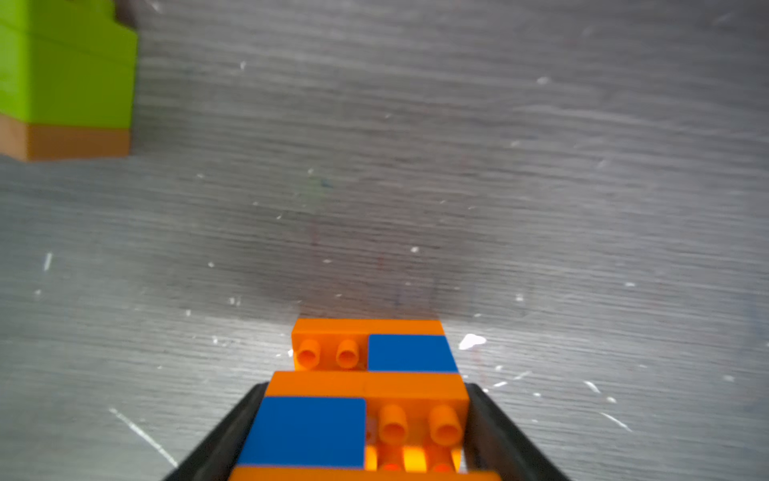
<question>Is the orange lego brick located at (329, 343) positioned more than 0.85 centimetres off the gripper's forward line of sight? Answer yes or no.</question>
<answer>yes</answer>
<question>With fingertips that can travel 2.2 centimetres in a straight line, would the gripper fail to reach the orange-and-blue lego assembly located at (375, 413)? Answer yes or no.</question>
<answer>no</answer>
